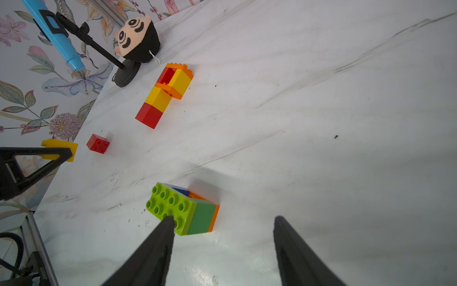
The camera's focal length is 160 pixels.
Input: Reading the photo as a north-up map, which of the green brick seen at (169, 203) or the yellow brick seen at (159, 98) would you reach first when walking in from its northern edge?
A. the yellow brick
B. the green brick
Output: A
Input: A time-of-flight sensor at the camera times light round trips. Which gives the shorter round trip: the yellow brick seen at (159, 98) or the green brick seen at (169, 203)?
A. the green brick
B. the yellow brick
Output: A
